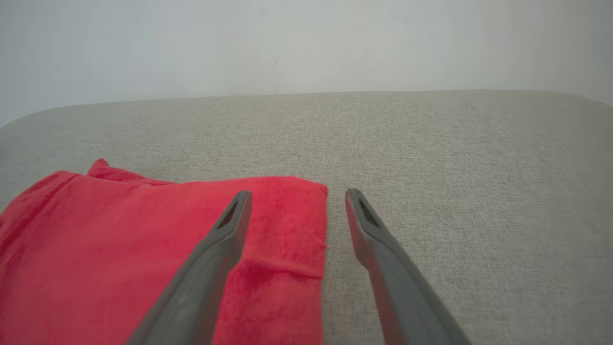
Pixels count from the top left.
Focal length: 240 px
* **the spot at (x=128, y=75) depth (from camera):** 53.2 centimetres
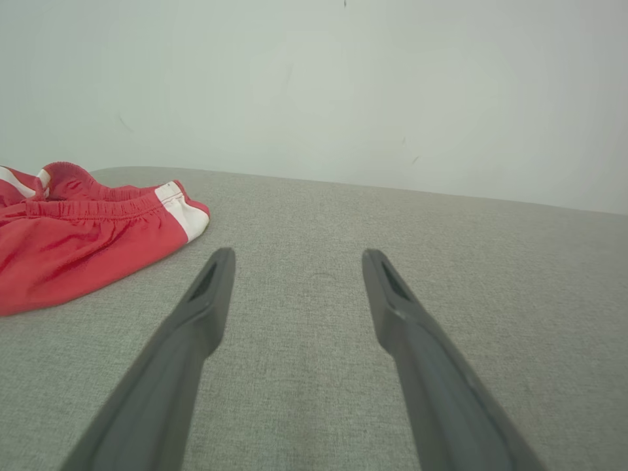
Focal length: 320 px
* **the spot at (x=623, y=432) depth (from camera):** 19.3 centimetres
